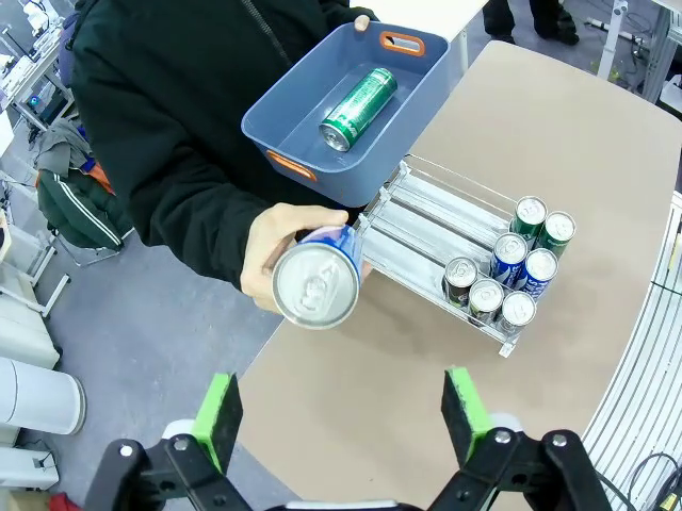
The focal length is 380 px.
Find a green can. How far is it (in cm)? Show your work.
Position in the image: (354, 114)
Edge pixels: (346, 96), (372, 120)
Apparent span = sqrt((372 - 346)^2 + (120 - 96)^2) = 35 px
True span: about 5.1 cm
Depth = focal length * true span / apparent span = 380 * 5.1 / 35 = 55.4 cm
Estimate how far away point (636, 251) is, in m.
0.605
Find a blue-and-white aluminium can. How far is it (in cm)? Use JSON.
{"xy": [509, 250], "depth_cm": 54.3}
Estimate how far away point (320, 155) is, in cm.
54.5
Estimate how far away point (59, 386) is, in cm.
166.4
